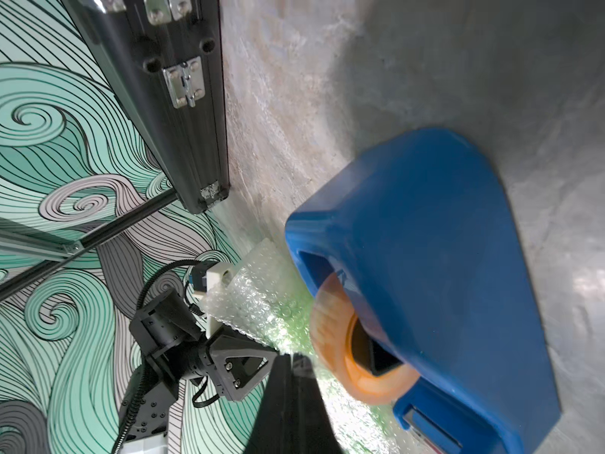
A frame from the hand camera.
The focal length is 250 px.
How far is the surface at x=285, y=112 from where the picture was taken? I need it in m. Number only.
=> 0.149
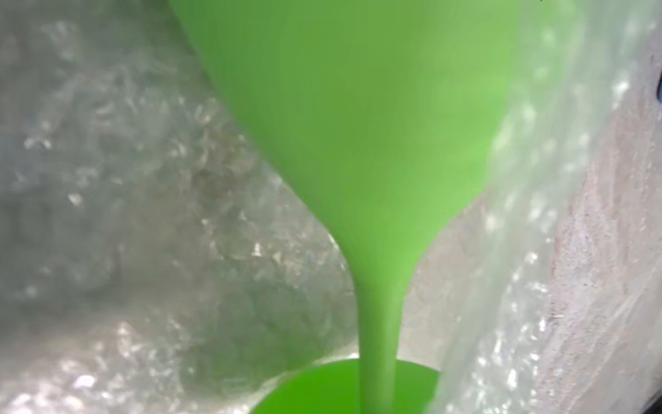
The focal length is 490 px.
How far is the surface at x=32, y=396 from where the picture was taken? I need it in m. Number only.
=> 0.113
